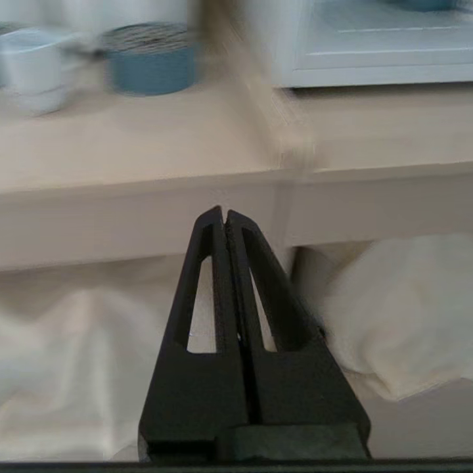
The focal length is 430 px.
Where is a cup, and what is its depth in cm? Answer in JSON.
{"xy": [33, 63], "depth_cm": 44.8}
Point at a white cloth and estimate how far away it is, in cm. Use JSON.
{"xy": [433, 307], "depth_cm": 72.2}
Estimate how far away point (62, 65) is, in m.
0.472
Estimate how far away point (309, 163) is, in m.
0.393
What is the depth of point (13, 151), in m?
0.432
